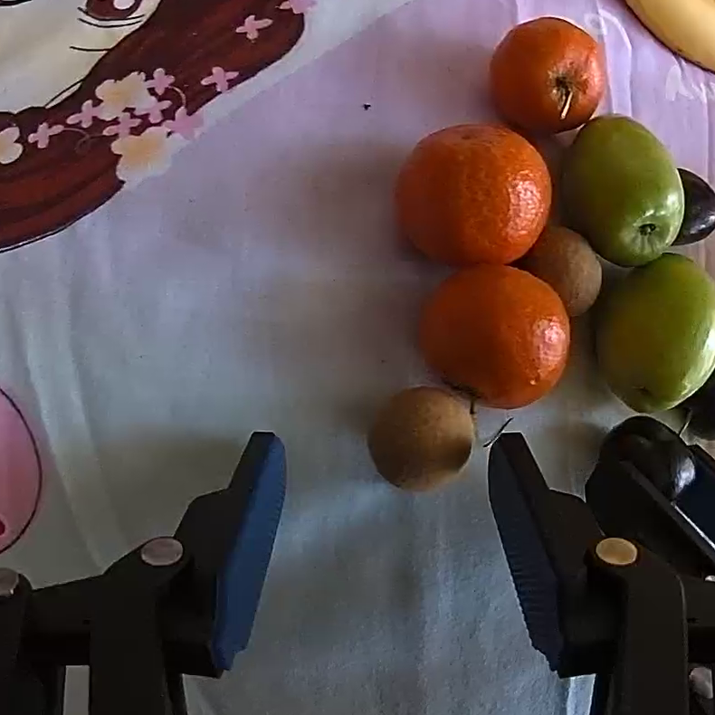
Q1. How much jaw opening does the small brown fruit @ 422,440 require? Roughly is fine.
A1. 25mm

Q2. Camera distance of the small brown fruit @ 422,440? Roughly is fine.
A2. 122mm

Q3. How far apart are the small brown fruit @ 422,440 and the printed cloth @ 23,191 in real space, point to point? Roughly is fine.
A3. 127mm

